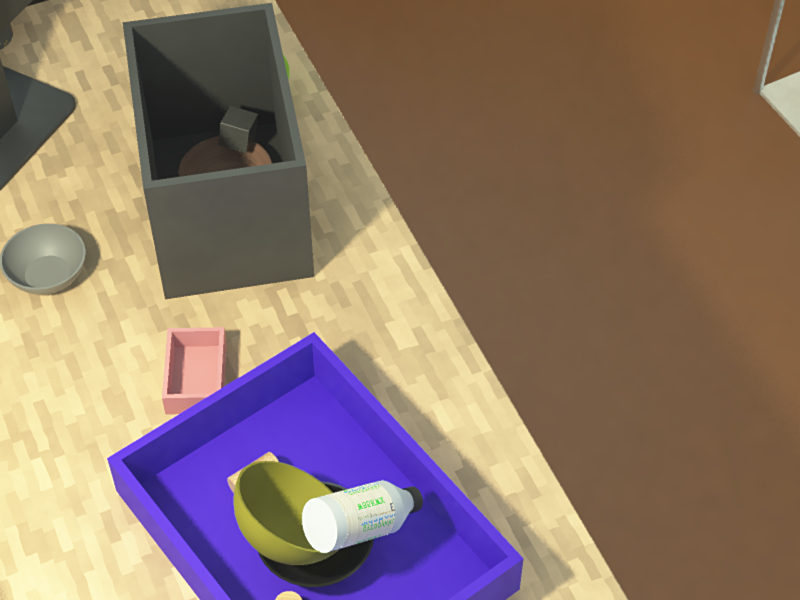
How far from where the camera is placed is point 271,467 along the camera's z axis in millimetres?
1851

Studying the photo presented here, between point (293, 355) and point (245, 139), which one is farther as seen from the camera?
point (245, 139)

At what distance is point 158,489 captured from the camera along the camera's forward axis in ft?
6.288

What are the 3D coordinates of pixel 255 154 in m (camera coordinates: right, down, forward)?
(-0.203, -0.204, 2.229)

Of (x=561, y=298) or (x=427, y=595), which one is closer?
(x=427, y=595)

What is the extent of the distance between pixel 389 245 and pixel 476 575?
511 mm

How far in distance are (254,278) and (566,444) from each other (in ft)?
3.031

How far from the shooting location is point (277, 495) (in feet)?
6.113

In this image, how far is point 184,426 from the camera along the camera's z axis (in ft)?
6.230

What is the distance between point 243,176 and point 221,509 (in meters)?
0.404

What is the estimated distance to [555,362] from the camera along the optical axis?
9.635 ft

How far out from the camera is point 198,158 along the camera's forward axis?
7.308ft

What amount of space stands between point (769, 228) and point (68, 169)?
1495 mm

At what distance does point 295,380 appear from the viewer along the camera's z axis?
1.995 meters

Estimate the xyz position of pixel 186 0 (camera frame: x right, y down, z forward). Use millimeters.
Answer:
(-330, -463, 2453)

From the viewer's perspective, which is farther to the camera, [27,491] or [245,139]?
[245,139]

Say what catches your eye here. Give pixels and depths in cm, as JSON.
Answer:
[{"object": "bottle", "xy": [358, 514], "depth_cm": 175.2}, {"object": "cube", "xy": [238, 129], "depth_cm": 218.4}]

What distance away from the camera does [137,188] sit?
2.217 m
